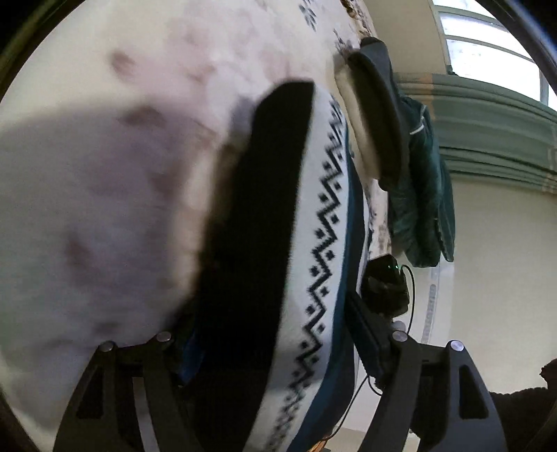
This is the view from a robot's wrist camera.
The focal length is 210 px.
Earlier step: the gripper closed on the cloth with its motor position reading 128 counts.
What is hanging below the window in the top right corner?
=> A green curtain
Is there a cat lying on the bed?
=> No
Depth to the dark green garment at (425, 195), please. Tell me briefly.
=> Looks like 68.3 centimetres.
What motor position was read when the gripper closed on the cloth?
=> 128 counts
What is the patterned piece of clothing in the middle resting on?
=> It is resting on a bed with a floral cover.
